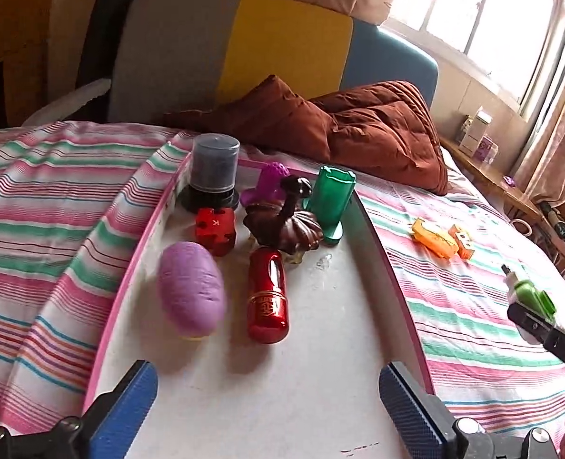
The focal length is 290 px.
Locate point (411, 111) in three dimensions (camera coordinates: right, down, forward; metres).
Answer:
(0.295, -0.281, 0.590)

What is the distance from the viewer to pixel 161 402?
12.8 centimetres

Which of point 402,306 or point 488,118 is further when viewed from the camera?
point 488,118

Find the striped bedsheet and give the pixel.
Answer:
(8,243)

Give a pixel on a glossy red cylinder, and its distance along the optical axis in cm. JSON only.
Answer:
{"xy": [269, 297], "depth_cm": 17.8}

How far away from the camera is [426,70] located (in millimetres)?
896

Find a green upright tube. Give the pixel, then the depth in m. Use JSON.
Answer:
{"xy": [330, 200], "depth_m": 0.279}

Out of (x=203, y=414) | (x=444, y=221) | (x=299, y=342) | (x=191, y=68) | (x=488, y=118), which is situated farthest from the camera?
(x=488, y=118)

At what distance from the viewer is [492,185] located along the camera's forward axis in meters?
0.878

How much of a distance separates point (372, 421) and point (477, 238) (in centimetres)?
44.3

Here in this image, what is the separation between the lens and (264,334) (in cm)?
16.7

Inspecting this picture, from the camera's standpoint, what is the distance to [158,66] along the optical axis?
798mm

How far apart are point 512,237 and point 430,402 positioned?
0.700 meters

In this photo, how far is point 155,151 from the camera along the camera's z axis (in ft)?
1.091

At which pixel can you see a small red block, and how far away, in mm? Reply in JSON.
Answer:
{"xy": [215, 229], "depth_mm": 229}

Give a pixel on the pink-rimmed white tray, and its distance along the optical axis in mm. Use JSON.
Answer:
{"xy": [394, 281], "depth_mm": 218}

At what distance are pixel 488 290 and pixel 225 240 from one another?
36.0 cm

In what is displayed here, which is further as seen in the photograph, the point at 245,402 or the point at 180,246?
the point at 180,246

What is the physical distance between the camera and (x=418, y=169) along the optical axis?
49.1cm

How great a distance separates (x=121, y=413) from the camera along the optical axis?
66mm

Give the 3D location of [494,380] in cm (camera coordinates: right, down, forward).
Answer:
(21.5, 13.6, 20.4)

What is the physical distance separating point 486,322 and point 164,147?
45.3 cm
